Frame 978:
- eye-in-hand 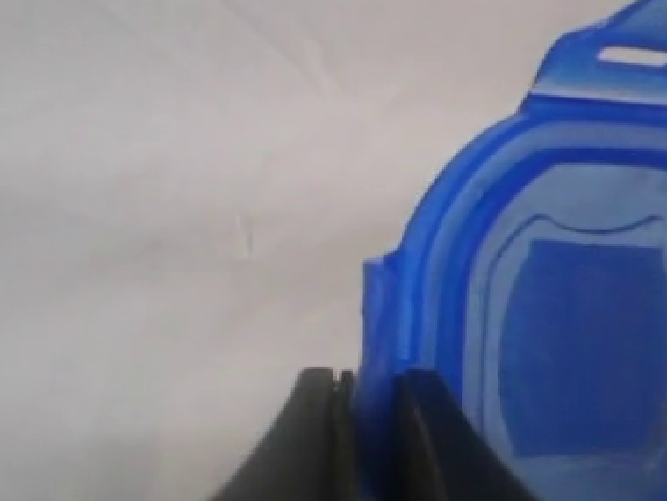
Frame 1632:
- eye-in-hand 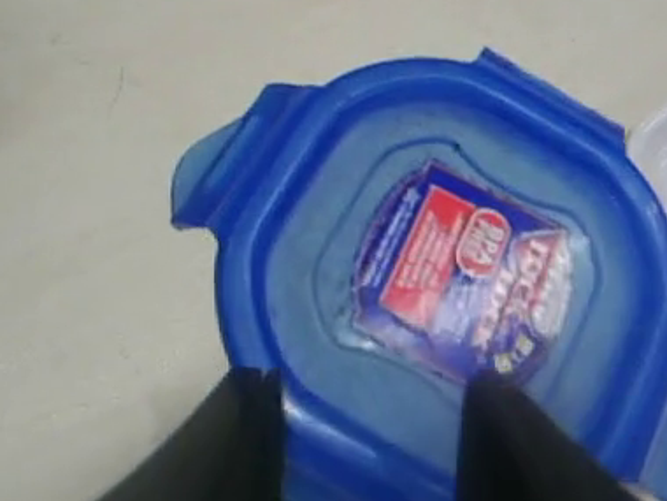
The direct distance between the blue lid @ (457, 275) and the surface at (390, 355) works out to two centimetres.
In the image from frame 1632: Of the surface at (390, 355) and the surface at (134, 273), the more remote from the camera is the surface at (134, 273).
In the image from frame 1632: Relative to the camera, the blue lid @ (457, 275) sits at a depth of fifteen centimetres.
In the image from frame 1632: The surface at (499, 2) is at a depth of forty centimetres.
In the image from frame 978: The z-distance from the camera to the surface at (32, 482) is forty-five centimetres.
